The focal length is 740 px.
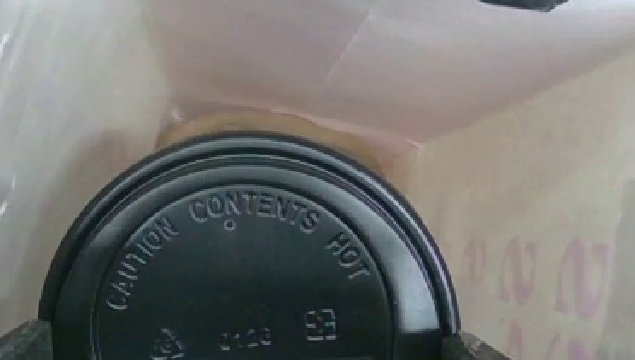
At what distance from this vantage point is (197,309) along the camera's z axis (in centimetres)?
13.8

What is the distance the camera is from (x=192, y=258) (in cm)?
13.8

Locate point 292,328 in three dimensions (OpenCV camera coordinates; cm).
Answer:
(-0.5, 2.8, 13.9)

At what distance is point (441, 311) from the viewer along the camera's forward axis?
0.14 metres

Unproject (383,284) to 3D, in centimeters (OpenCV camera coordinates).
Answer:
(1.2, 2.0, 14.1)

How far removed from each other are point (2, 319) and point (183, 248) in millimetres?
48

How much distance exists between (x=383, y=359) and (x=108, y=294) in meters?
0.05

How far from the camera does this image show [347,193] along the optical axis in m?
0.14

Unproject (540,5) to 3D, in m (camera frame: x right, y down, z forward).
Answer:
(0.030, -0.023, 0.105)

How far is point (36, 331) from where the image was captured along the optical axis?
0.13 m

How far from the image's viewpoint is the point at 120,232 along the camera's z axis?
0.445 ft

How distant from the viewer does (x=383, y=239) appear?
0.14 meters

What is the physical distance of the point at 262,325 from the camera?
0.455 feet

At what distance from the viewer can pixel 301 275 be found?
139 mm
